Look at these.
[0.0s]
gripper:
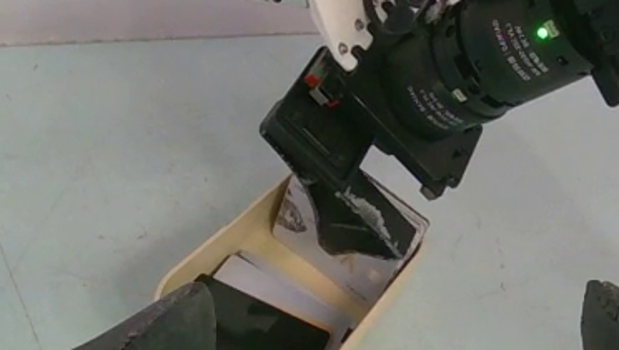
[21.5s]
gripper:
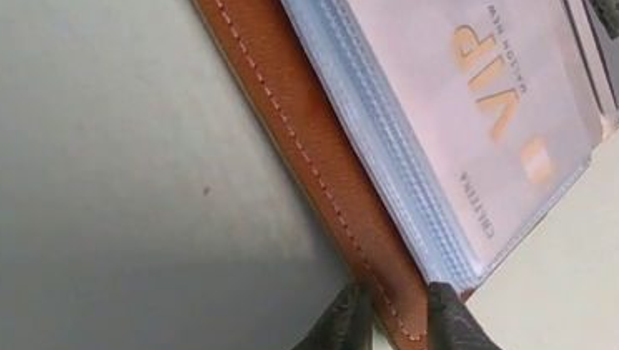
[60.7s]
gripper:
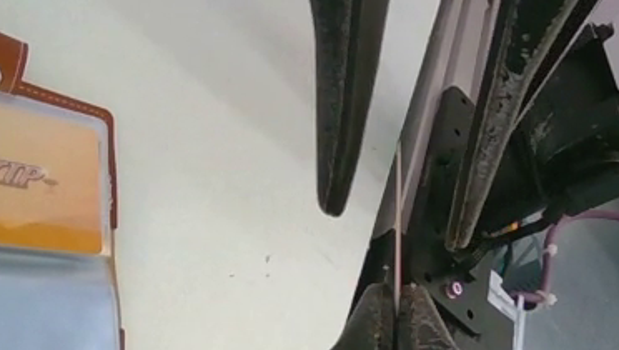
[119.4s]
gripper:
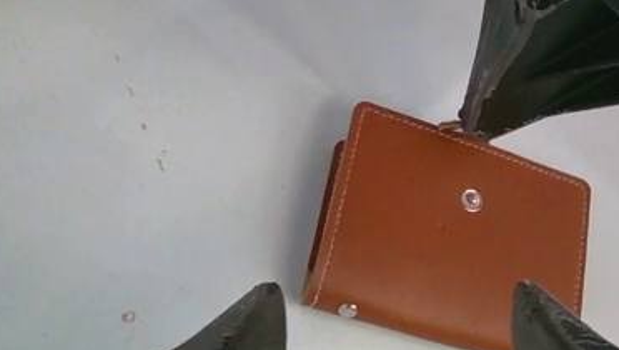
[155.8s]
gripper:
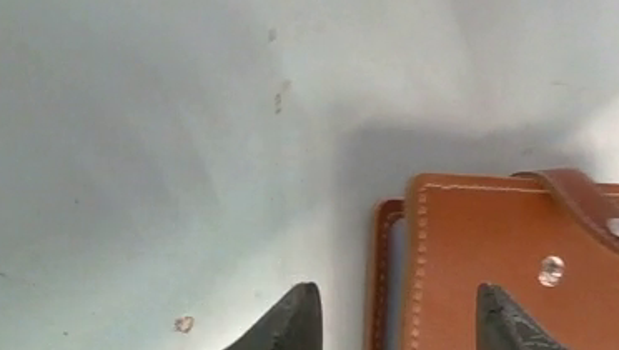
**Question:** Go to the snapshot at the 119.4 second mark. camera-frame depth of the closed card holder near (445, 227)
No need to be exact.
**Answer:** Approx. 26 centimetres

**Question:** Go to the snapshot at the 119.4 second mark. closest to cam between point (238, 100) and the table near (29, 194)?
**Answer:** The table near (29, 194)

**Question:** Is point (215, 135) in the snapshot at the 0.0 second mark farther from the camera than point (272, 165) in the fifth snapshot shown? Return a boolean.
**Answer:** True

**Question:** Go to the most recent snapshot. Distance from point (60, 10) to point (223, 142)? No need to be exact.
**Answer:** Approx. 4 centimetres

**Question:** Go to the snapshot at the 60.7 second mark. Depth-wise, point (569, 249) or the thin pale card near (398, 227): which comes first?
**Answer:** The thin pale card near (398, 227)

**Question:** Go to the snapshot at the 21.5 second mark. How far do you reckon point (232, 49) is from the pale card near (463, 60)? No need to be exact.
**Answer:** Approx. 5 centimetres

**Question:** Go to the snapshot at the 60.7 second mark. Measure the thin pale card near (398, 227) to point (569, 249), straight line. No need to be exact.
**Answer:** Approx. 25 centimetres

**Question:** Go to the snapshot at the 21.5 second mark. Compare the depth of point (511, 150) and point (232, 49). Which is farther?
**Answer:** Point (511, 150)

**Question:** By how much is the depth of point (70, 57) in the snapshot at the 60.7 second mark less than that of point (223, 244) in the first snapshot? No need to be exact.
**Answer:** 11 centimetres

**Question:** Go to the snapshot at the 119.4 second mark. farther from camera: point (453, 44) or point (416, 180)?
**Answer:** Point (453, 44)

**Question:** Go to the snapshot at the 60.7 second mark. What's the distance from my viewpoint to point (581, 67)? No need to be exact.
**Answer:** Approx. 39 centimetres

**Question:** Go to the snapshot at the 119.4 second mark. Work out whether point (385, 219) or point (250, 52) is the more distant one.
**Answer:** Point (250, 52)

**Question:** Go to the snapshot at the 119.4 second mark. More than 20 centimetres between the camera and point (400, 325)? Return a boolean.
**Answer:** True

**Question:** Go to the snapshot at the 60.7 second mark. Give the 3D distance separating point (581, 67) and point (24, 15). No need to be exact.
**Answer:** Approx. 28 centimetres

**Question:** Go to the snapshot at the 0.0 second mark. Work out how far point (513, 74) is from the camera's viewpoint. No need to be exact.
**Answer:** Approx. 30 centimetres

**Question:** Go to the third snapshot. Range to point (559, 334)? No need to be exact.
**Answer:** Approx. 51 centimetres

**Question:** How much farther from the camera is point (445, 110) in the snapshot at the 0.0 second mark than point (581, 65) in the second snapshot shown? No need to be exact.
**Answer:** 16 centimetres

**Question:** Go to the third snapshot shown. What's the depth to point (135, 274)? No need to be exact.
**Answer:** Approx. 30 centimetres

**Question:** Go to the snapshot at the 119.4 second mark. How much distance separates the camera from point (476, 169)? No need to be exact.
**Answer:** Approx. 27 centimetres

